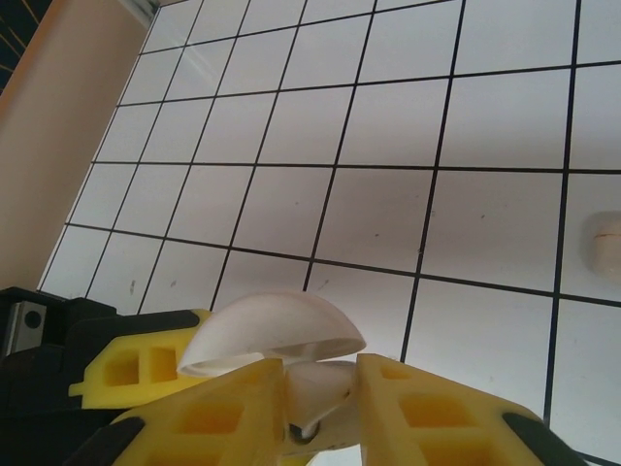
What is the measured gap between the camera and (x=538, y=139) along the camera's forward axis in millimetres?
316

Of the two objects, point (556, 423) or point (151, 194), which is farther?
point (151, 194)

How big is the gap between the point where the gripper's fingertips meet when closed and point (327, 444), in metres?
0.02

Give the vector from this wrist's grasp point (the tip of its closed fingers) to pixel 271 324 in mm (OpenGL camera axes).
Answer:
(-11, 14, 3)

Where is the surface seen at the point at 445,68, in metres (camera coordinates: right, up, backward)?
(0.134, 0.167, -0.376)

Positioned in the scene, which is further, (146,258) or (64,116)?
(64,116)

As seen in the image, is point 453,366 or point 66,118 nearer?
point 453,366

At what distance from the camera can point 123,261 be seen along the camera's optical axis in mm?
474

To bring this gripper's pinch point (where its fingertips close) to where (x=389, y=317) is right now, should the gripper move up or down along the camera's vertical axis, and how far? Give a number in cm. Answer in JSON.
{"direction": "down", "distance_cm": 3.3}

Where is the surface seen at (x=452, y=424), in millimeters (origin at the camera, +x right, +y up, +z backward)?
(25, -33, -68)

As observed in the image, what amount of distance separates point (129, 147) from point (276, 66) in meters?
0.24

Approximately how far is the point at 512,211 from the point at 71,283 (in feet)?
1.72

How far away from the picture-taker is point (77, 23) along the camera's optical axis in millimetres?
608

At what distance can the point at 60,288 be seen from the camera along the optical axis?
50.7 cm

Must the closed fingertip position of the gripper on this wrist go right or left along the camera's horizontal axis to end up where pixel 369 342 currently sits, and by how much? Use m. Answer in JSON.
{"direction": "right", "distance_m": 0.047}

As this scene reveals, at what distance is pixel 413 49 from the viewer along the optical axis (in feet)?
1.31

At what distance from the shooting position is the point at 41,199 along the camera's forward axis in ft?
1.90

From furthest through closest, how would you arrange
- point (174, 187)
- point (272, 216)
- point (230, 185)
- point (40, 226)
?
point (40, 226) → point (174, 187) → point (230, 185) → point (272, 216)

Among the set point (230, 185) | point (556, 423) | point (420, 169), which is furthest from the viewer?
point (230, 185)

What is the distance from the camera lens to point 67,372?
0.11m

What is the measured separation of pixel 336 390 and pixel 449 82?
36.0cm

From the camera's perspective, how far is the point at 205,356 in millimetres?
92

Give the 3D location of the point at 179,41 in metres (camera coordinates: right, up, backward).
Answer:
(-0.203, 0.305, -0.592)

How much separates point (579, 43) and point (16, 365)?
0.44 m

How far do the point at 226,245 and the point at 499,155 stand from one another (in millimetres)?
278

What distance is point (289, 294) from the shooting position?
0.10 metres

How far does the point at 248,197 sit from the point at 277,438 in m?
0.36
